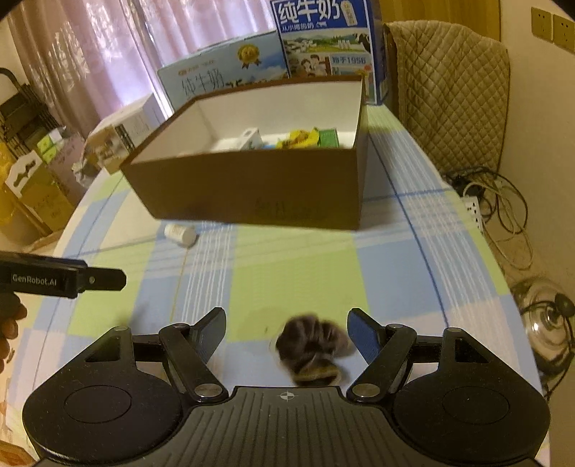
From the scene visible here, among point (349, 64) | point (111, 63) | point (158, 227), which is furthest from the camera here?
point (111, 63)

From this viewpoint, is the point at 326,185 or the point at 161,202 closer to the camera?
the point at 326,185

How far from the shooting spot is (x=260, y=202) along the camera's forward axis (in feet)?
1.046

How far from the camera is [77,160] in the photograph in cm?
100.7

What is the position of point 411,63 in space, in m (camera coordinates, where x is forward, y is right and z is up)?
(0.499, 0.309, 0.462)

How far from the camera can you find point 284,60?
482 millimetres

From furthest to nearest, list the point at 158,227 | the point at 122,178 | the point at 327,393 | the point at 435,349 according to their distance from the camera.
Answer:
the point at 122,178
the point at 158,227
the point at 435,349
the point at 327,393

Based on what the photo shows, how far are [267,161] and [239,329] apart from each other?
175 mm

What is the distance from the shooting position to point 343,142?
0.444 metres

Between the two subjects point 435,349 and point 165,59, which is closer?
point 435,349

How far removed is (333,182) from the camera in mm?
265

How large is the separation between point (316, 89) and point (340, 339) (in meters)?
0.399

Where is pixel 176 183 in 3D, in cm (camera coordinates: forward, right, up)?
(33.1, -14.8, 8.7)

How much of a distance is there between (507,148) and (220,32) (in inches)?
57.27

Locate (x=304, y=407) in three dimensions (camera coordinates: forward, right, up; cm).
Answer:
(5.2, 0.4, -3.5)

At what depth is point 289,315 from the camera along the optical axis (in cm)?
26.8

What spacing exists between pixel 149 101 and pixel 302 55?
0.394 m

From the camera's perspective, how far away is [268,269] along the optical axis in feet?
1.020

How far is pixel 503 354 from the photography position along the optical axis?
18.0 cm

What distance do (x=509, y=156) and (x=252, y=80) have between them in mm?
815

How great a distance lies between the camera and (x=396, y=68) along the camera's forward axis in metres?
0.514

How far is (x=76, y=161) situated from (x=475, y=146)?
1.697m

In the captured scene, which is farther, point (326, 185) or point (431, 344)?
point (326, 185)
